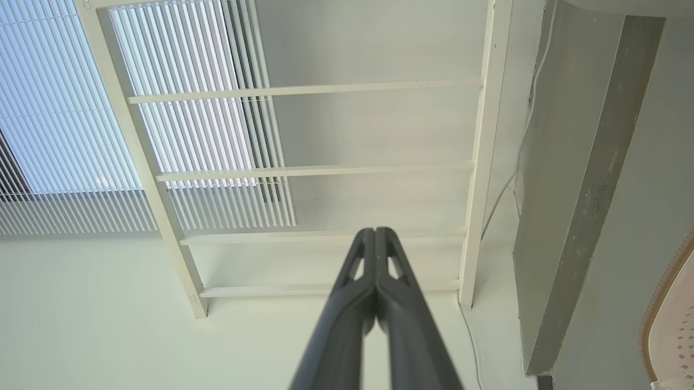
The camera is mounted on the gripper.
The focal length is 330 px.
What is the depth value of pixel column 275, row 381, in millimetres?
Close to 940 millimetres.
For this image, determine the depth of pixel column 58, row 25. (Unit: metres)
Approximately 0.905 metres.
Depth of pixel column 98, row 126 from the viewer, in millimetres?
I'd say 1049 millimetres.
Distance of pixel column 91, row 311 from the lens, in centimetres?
Its depth is about 111.3 centimetres.
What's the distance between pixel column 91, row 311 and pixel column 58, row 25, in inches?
Somewhere around 34.7 inches.
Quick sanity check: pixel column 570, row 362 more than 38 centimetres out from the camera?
yes
